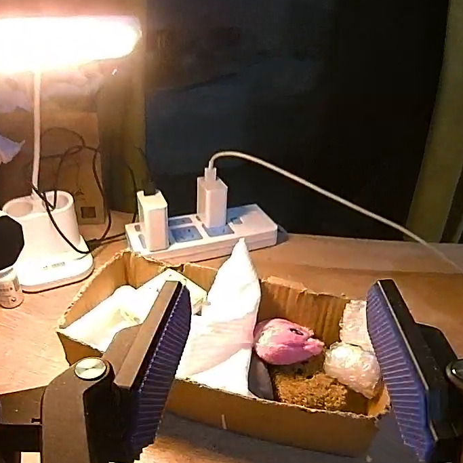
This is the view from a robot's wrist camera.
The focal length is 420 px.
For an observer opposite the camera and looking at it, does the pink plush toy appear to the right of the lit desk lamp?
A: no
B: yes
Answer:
A: no
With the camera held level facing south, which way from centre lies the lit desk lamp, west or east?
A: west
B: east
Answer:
B: east
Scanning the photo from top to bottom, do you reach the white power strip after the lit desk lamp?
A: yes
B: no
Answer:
A: yes
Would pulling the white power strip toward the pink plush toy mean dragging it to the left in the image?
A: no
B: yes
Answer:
A: no
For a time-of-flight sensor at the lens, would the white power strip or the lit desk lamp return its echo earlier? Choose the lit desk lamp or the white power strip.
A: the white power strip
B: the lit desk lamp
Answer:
B: the lit desk lamp
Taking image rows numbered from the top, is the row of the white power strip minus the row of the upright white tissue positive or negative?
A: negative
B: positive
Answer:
A: negative
